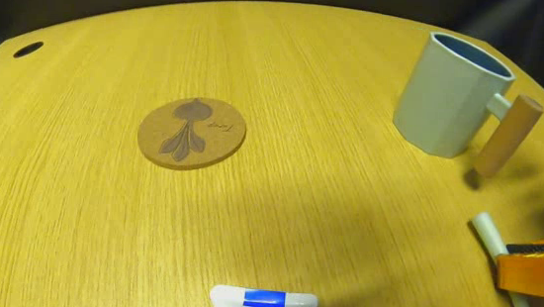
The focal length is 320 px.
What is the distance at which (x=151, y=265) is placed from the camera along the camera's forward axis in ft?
0.528

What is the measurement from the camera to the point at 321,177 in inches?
8.82

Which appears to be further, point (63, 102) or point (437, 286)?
point (63, 102)

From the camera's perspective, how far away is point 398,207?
21.5 cm

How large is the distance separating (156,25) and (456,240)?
491 millimetres

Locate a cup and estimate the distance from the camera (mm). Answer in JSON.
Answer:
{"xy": [450, 95], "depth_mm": 217}

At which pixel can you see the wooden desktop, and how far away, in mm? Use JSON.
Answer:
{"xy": [27, 233], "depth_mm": 164}

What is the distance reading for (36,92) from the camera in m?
0.288

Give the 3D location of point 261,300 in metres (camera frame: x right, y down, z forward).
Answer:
(-0.004, 0.068, 0.116)

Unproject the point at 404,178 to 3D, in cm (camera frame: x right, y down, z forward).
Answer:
(10.5, 1.9, 23.6)

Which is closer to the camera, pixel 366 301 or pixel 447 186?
pixel 366 301

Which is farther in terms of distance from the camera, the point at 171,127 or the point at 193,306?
the point at 171,127

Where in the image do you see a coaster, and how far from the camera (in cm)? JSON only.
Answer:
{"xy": [191, 134], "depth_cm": 24.2}

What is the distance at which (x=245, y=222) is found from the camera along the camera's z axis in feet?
0.621

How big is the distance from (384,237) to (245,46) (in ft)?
1.020

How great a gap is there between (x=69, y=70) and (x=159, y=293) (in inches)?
13.05

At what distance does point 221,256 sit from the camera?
170mm

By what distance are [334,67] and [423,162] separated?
17.1 centimetres

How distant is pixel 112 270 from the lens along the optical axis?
0.155 metres

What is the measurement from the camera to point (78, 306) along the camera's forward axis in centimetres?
13.5
